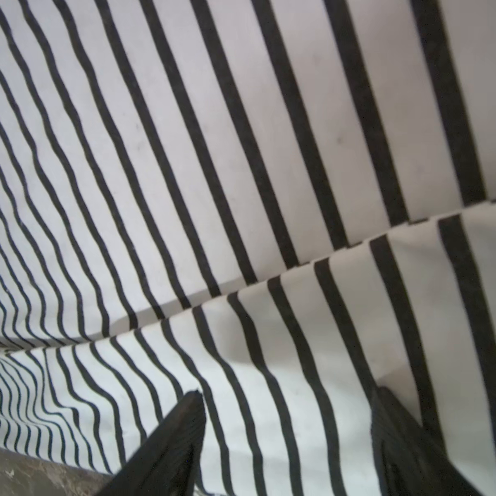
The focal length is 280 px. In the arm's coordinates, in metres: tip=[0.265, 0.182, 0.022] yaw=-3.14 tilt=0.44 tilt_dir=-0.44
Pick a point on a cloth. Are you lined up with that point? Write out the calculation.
Cloth: at (144, 156)
Where the gripper would land: (301, 381)
Offset right in the picture ≈ -0.067 m
Offset up in the picture ≈ 0.076 m
Picture right, in the arm's axes = (cos(yaw), sin(yaw)) = (cos(-3.14), sin(-3.14)) = (-1.000, -0.002)
Picture up, in the arm's axes = (-sin(yaw), cos(yaw)) = (0.002, -1.000)
Move = offset right × picture right + offset up × picture up = -0.067 × (-1.000, -0.002) + 0.076 × (0.002, -1.000) = (0.067, -0.076) m
Goal = tip + move = (0.265, 0.182) + (0.067, -0.076) = (0.332, 0.106) m
Length of the move = √(0.067² + (-0.076)²) = 0.101 m
Lined up (within 0.02 m)? 0.101 ≥ 0.02, so no
